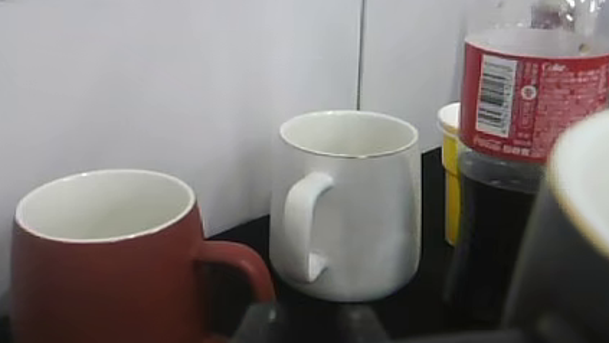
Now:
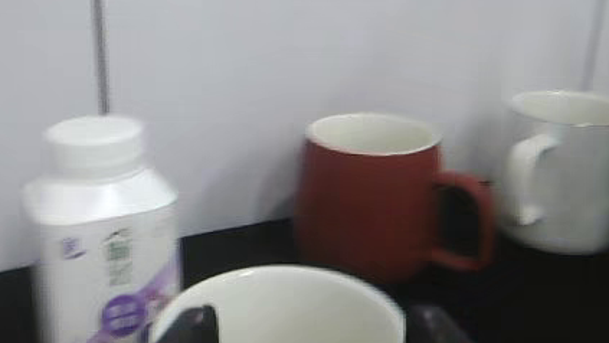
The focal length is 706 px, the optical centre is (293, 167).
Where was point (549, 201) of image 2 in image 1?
[334, 246]
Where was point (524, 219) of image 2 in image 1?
[309, 276]
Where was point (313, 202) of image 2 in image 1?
[34, 311]
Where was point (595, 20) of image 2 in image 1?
[359, 24]
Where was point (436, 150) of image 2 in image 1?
[196, 215]
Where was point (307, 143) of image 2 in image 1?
[19, 231]
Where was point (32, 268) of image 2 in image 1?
out of view
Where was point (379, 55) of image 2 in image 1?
[115, 89]
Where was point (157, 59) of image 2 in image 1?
out of view
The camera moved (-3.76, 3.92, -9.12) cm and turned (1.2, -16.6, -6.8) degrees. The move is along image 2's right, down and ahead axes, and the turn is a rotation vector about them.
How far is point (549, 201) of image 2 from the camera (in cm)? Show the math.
Match in image 1: (334, 246)
Lens distortion: small
Without the rotation = (334, 246) rotated by (-1.2, 16.6, 6.8) degrees = (537, 284)
Shift in y = 284 - 201 = 83 px
Pixels from centre = 284 - 167 = 117 px
Depth = (focal length * move down - pixels from centre * move ahead) / shift = (706 * 3.92 - 117 * (-9.12)) / 83 = (2767.52 - (-1067.04)) / 83 = 3834.56 / 83 = 46.2 cm
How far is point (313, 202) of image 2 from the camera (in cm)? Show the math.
Match in image 1: (34, 311)
Lens distortion: small
Without the rotation = (34, 311) rotated by (-1.2, 16.6, 6.8) degrees = (233, 299)
Shift in y = 299 - 202 = 97 px
Pixels from centre = 299 - 167 = 132 px
Depth = (focal length * move down - pixels from centre * move ahead) / shift = (706 * 3.92 - 132 * (-9.12)) / 97 = (2767.52 - (-1203.84)) / 97 = 3971.36 / 97 = 40.9 cm
